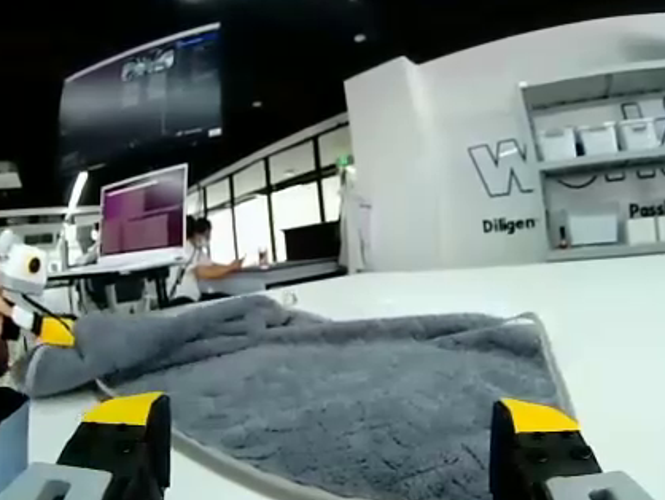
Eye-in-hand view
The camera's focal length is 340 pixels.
Let me know how far beyond point 221,96 point 583,56 sits along the viewing direction. Answer: about 109.5 cm
Let me know how far beyond point 538,386 point 136,228 sits along the viewing direction. Answer: about 64.5 cm
Let me know how far beyond point 175,220 point 393,93 sits along the viewing direction. Answer: about 203.0 cm
What distance separates point 576,66 from the camera? Answer: about 192.8 cm
Please estimate how far point 583,56 lies from point 393,93. Answer: about 181.7 cm
Could you tell me how far apart point 136,228 and point 221,96 really are? Answer: about 43.4 cm
